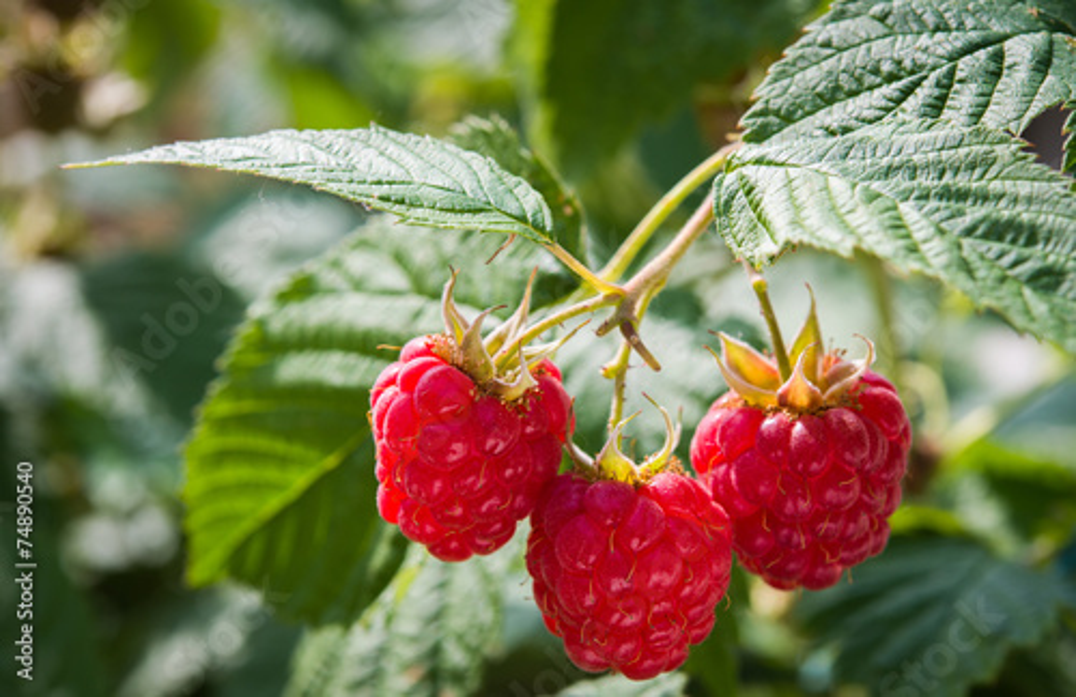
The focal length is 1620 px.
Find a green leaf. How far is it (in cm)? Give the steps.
Position in the image: (377, 177)
Edges: (80, 164), (545, 203)
Apparent size = sqrt((545 - 80)^2 + (203 - 164)^2) = 467 px
True size ≈ 4.3 cm
Depth = focal length * true size / apparent size = 1620 * 4.3 / 467 = 14.9 cm
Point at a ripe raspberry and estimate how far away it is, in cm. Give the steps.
Position in the image: (803, 463)
Edges: (812, 308), (820, 586)
Apparent size = sqrt((820 - 812)^2 + (586 - 308)^2) = 278 px
True size ≈ 2.6 cm
Depth = focal length * true size / apparent size = 1620 * 2.6 / 278 = 15.2 cm
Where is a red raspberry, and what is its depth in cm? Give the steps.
Position in the image: (461, 452)
Edges: (405, 347), (508, 538)
Apparent size = sqrt((508 - 405)^2 + (538 - 347)^2) = 217 px
True size ≈ 2.0 cm
Depth = focal length * true size / apparent size = 1620 * 2.0 / 217 = 14.9 cm
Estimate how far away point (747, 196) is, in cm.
14.5
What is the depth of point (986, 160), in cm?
13.9
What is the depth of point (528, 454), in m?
0.15
